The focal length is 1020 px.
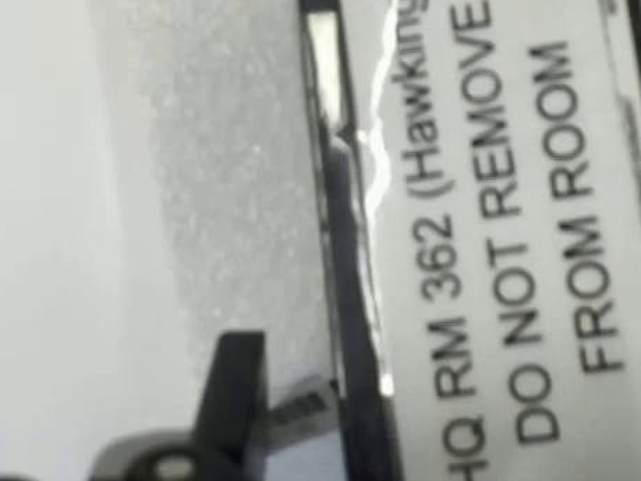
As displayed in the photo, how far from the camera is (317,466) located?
195 millimetres

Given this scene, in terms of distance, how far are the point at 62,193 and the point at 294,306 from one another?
48mm

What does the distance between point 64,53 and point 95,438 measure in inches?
2.92

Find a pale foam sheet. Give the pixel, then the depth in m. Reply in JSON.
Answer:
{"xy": [201, 98], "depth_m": 0.186}

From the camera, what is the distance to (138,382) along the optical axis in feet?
0.649

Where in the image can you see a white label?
(507, 237)

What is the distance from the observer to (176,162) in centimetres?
18.9

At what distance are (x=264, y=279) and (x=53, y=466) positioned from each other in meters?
0.058

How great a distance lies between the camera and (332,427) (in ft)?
0.633

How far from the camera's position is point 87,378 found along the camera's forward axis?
0.199 meters

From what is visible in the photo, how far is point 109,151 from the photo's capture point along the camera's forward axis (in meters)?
0.190

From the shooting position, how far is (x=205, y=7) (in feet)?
0.600

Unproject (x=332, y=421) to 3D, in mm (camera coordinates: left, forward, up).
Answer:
(-2, 193, -34)

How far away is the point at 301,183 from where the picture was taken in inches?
7.33

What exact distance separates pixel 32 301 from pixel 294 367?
0.171 ft

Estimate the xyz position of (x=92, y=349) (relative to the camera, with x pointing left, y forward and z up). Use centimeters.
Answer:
(4.4, 19.8, -2.1)
